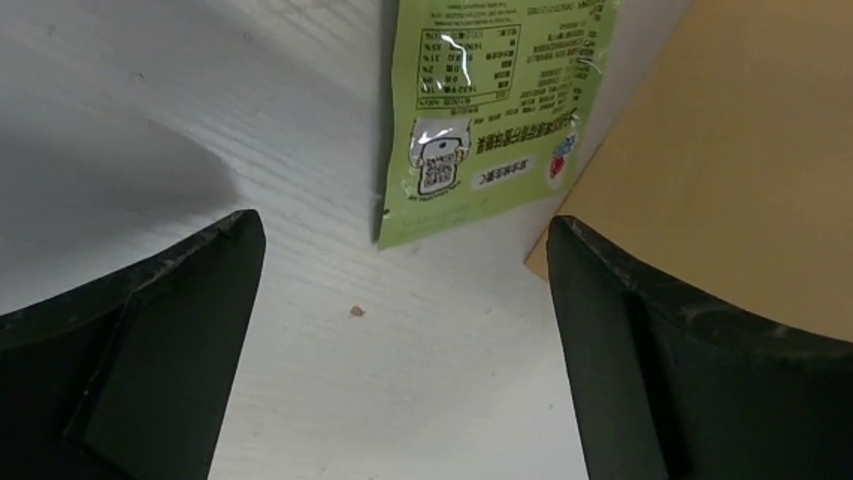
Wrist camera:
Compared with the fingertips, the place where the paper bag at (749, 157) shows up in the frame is higher.
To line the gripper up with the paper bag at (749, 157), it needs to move 12.0 cm to the right.
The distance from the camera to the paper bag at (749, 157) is 20.5 cm.
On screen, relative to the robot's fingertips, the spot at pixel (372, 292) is lower.
